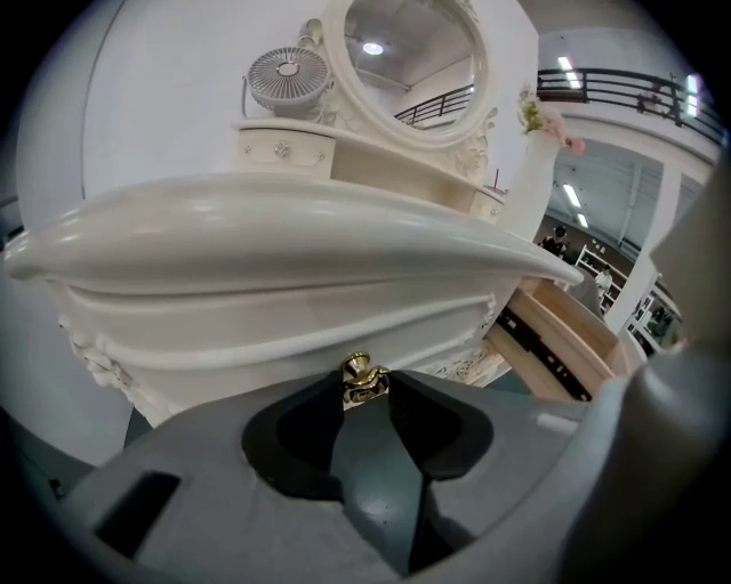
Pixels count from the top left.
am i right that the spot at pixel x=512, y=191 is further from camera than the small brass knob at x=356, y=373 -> Yep
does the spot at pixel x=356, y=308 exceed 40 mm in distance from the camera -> Yep
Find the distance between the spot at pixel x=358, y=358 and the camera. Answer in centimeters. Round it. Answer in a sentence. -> The z-distance from the camera to the spot at pixel x=358, y=358 is 10 cm.
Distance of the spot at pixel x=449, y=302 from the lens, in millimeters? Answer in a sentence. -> Seen from the camera, the spot at pixel x=449, y=302 lies at a depth of 115 mm.
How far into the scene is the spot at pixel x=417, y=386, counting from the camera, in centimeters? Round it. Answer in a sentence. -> Relative to the camera, the spot at pixel x=417, y=386 sits at a depth of 7 cm.
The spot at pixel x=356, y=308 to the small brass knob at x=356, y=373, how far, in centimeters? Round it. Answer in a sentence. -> The vector from the spot at pixel x=356, y=308 to the small brass knob at x=356, y=373 has a length of 4 cm.
